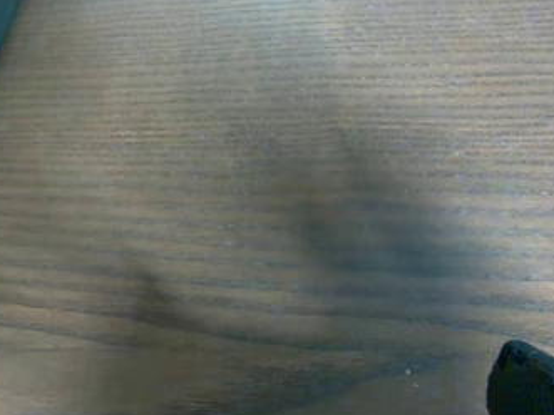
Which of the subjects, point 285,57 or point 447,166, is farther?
point 285,57

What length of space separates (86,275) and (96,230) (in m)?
0.016

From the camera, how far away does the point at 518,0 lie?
0.217m

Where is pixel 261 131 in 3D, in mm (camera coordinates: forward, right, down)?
(200, -6, -28)

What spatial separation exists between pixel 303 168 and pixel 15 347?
0.374 feet

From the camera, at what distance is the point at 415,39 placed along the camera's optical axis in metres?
0.213

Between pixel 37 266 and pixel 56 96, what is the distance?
0.240 ft

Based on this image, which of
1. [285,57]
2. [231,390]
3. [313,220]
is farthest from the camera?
[285,57]

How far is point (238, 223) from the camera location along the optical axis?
0.610 feet

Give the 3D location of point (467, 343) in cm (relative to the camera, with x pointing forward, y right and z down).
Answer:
(16.7, 5.5, 3.9)

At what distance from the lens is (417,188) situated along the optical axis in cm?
18.7

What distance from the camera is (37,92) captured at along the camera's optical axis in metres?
0.215

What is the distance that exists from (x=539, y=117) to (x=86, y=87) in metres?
0.170

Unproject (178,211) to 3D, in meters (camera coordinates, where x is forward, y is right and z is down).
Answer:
(0.189, -0.035, 0.001)

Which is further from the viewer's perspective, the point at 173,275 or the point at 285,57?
the point at 285,57

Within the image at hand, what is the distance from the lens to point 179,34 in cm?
22.2

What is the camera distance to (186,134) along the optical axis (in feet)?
0.662

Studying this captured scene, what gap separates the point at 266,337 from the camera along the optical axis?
0.558ft

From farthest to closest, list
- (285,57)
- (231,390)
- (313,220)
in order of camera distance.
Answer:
(285,57)
(313,220)
(231,390)

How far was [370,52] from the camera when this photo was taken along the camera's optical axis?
0.212 meters

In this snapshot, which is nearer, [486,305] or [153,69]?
[486,305]

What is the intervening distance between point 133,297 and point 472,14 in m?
0.167

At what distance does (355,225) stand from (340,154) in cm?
2.7
